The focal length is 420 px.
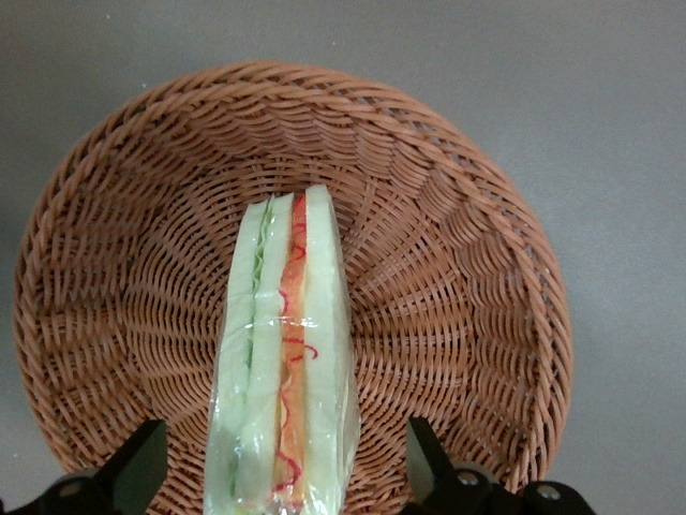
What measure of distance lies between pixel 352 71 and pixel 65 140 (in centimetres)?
18.5

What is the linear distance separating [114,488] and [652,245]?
27.1 centimetres

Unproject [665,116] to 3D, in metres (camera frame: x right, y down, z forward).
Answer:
(0.169, -0.077, 0.219)

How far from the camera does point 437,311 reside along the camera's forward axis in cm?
23.5

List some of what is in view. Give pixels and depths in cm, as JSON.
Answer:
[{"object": "sandwich", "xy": [285, 355], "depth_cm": 16.3}, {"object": "round reddish-brown basket", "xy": [449, 246], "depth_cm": 23.1}]

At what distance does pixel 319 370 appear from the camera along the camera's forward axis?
0.16 metres

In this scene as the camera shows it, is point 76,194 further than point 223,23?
No

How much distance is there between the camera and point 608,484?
259mm

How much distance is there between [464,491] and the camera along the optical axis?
0.10 meters

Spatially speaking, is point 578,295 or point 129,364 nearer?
point 578,295

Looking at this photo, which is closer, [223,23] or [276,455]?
[276,455]

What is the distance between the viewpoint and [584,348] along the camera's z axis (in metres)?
0.24

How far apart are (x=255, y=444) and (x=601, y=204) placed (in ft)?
0.71

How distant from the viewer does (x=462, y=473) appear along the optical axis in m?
0.11

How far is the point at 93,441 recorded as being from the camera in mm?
250

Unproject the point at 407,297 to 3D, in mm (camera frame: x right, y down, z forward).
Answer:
(35, 19, 233)

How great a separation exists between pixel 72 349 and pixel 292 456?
0.17 m

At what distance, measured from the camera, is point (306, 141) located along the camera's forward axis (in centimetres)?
21.5
